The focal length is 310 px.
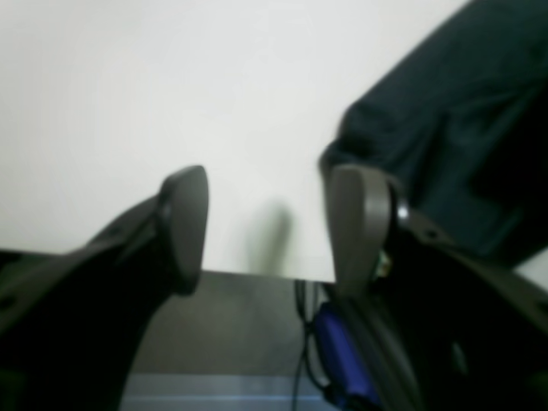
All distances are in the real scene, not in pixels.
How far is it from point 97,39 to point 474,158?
19.2 centimetres

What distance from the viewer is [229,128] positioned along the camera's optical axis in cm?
14.8

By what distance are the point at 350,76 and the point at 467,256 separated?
10.7 centimetres

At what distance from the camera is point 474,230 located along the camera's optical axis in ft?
0.65

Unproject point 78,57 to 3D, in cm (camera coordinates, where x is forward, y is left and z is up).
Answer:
(12.6, 8.0, 6.0)

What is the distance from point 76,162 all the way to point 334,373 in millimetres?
340

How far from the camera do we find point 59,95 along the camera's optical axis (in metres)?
0.13

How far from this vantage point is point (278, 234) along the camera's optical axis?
0.587 ft

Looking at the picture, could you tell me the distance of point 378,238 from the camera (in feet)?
0.27

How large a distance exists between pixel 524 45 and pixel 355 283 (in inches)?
6.17

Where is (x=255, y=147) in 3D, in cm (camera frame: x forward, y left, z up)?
(15.4, 0.9, 2.9)

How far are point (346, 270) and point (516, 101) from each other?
146mm

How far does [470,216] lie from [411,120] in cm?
8.0

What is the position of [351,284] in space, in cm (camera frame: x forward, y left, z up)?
(9.2, -2.3, -2.4)

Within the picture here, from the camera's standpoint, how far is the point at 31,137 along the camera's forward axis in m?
0.14

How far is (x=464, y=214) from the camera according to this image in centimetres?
19.1

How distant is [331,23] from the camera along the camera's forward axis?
5.30 inches

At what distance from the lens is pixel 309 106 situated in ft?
0.49
